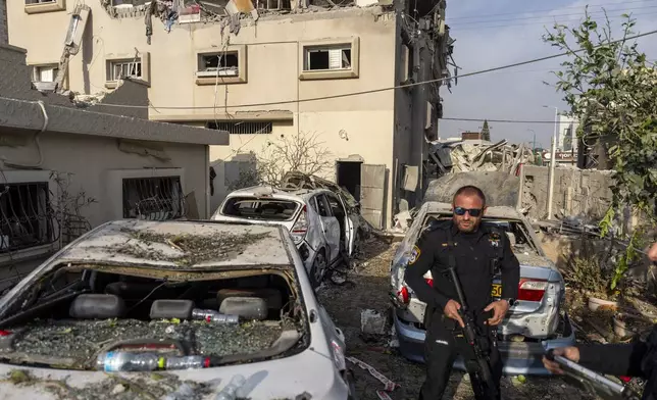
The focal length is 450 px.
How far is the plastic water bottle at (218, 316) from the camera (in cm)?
275.9
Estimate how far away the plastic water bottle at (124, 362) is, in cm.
206.1
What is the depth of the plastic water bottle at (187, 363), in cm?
207.4
